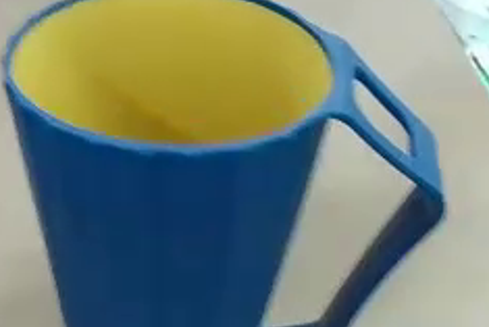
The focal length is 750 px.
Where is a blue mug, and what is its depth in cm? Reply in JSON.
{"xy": [173, 107], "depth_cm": 21.4}
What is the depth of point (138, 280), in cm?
18.1
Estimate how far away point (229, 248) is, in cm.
17.3
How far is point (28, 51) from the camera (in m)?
0.180
